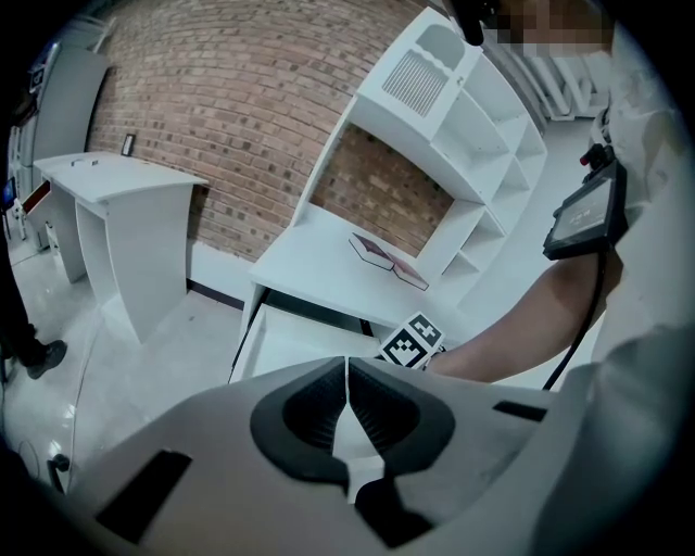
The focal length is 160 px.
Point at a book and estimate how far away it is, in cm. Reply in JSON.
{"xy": [404, 270], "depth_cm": 72.7}
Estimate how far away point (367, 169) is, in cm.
75.3
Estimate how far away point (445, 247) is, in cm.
76.5
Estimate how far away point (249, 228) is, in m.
0.831
